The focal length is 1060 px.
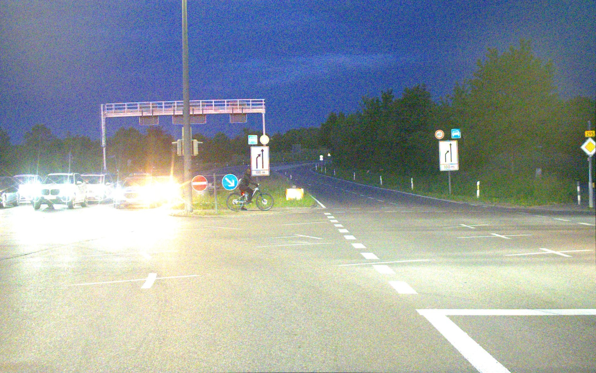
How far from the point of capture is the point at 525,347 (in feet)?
31.5

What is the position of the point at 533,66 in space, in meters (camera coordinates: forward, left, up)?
(68.36, -15.28, 7.41)

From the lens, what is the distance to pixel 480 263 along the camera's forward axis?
1896cm

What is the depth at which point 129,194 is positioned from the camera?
48.8 metres

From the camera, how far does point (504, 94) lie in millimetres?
68573

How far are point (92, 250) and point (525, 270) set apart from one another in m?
9.34

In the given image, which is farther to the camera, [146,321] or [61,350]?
[146,321]

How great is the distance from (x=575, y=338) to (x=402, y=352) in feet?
6.33

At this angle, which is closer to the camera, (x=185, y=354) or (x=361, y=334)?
(x=185, y=354)

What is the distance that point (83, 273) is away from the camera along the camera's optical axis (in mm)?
17003

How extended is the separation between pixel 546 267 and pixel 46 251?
396 inches

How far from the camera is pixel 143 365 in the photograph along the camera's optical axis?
8665 millimetres

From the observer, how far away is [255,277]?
16.4 m

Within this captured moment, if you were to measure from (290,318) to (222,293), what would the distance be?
2632 mm

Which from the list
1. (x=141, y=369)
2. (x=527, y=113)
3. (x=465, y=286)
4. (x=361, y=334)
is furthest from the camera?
(x=527, y=113)

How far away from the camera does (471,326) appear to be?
428 inches

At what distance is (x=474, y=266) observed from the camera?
18.2 meters

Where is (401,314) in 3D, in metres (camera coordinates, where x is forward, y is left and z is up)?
(11.90, -1.18, -1.46)

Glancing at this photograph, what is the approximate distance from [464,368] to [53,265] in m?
11.4

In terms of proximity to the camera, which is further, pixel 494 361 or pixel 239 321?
pixel 239 321

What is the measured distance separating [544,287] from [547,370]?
6.42 m

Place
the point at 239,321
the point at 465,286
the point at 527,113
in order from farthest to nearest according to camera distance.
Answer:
the point at 527,113 > the point at 465,286 > the point at 239,321

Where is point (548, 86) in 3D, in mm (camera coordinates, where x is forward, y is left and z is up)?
(68090, -16172, 6106)
